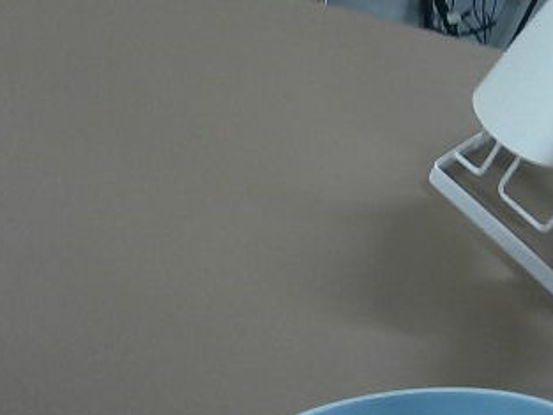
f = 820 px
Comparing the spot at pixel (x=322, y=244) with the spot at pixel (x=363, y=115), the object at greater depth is the spot at pixel (x=363, y=115).
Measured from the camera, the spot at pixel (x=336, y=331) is 47.7 cm away.
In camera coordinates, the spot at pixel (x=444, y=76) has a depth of 65.7 cm.
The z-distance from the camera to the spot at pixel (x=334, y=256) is 51.4 cm.
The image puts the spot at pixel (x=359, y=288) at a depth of 50.1 cm.
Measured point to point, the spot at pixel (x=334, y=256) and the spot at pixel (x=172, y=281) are 10.3 cm apart.
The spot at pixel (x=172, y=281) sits 47.8 cm from the camera.
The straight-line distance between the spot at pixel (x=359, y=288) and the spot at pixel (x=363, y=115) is 15.8 cm.
